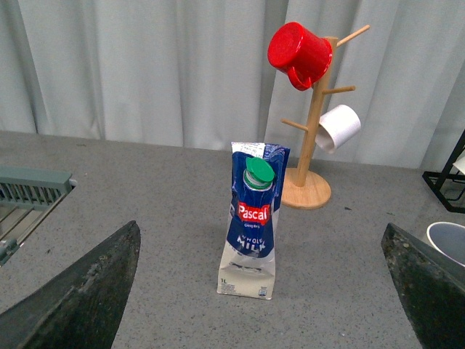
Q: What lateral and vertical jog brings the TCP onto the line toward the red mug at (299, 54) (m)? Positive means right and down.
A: (0.083, -0.017)
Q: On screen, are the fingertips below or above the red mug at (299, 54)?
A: below
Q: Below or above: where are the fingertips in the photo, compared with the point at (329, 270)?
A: above
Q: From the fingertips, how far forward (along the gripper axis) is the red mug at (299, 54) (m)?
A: 0.351
